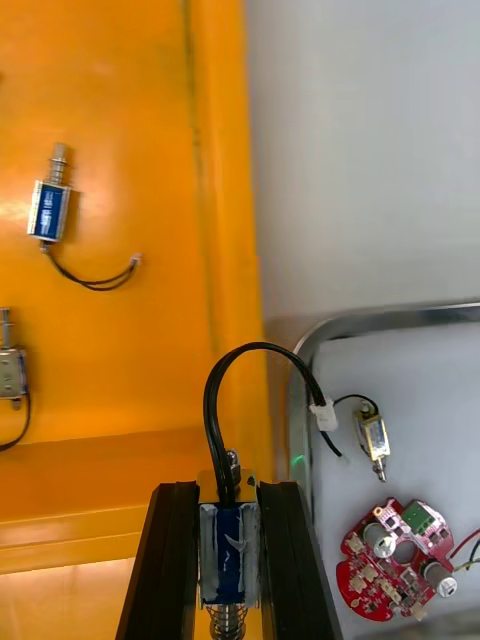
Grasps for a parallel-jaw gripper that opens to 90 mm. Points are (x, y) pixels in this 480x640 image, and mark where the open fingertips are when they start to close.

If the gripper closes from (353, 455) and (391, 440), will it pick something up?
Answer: Yes

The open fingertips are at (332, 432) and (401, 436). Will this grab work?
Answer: Yes

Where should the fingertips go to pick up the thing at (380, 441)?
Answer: [[343, 450], [396, 418]]

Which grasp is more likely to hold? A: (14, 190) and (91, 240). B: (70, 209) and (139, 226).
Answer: A

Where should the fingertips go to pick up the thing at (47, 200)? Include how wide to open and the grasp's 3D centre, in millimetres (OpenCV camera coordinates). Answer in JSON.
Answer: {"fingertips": [[23, 185], [94, 203]], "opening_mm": 39, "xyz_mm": [-95, -64, 217]}

